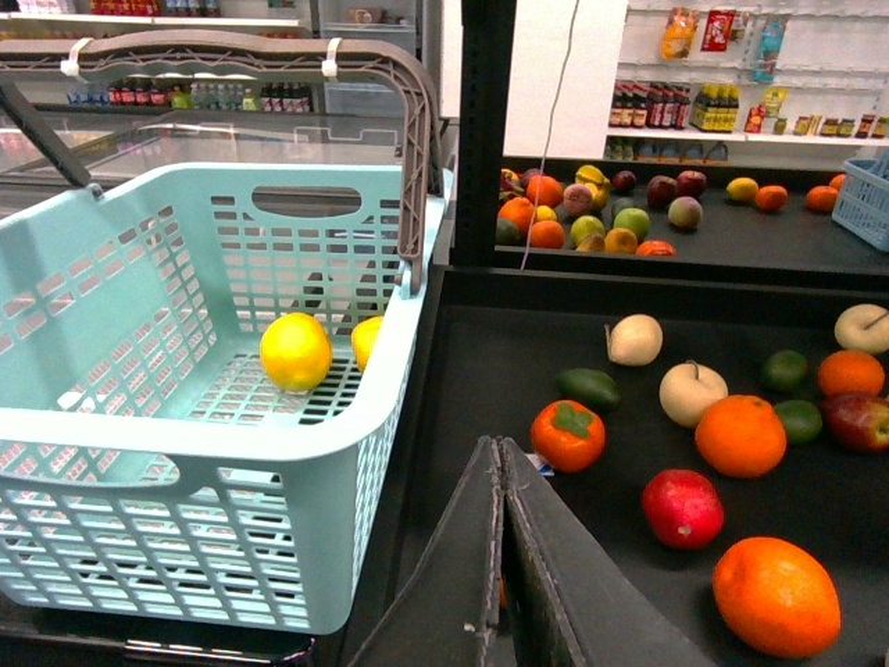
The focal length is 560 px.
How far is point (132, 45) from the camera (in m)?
0.292
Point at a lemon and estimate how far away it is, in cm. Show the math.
Position in the image: (295, 346)
Edges: (269, 326), (322, 379)
Apparent size = √((322 - 269)² + (379 - 326)²) = 75 px
Real size ≈ 6.8 cm
Distance from the camera = focal length · real size / apparent size = 560 · 6.8 / 75 = 50.8 cm
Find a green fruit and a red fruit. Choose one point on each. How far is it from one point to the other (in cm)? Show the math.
Green fruit: pixel (591, 388), depth ≈ 72.4 cm
Red fruit: pixel (684, 510), depth ≈ 53.2 cm
Gap in the image plane ≈ 10.9 cm
Depth gap = 72.4 - 53.2 = 19.2 cm
Distance = √(gap in the image plane² + depth gap²) = √(10.9² + 19.2²) = 22.1 cm
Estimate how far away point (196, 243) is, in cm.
53.9
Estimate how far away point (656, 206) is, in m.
1.489
